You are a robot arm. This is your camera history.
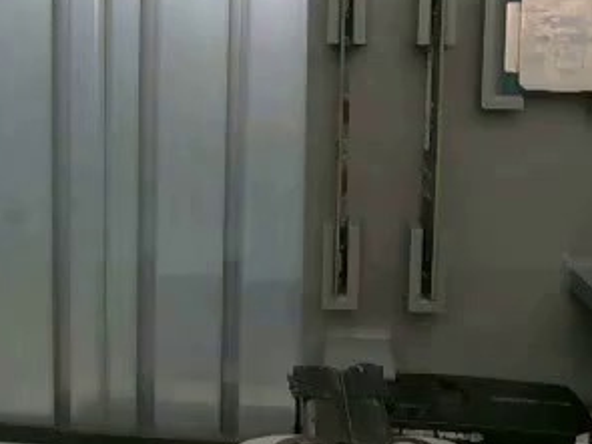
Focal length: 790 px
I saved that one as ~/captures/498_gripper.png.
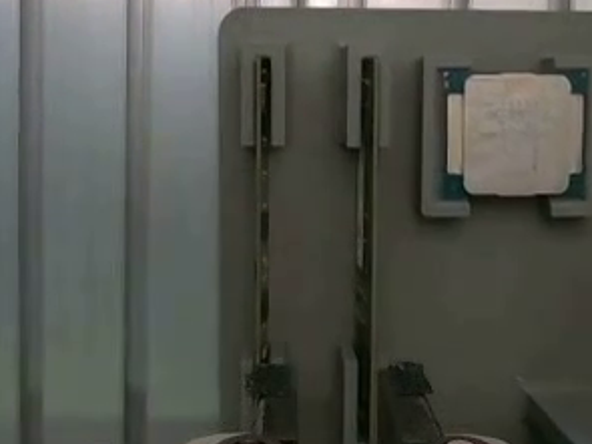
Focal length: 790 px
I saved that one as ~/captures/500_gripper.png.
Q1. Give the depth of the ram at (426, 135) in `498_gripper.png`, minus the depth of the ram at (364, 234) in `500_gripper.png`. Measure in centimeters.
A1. 4.4cm

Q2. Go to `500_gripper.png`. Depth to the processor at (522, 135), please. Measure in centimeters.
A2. 27.8cm

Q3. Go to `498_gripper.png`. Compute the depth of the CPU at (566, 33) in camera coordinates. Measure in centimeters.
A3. 31.3cm

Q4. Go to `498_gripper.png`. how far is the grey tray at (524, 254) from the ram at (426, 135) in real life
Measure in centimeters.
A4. 6.8cm

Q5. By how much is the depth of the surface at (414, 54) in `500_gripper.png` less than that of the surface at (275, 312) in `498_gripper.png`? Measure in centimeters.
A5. 8.3cm

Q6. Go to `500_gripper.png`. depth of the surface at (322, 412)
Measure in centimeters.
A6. 30.2cm

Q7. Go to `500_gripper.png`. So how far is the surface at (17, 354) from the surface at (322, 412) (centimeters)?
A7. 11.8cm

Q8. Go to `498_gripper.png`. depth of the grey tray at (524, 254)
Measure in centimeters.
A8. 34.5cm

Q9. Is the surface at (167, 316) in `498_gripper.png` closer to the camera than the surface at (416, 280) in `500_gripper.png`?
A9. no

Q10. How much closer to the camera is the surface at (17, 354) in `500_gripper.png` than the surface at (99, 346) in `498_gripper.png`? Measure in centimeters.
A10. 7.0cm

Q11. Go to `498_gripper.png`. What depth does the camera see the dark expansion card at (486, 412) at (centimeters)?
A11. 30.1cm

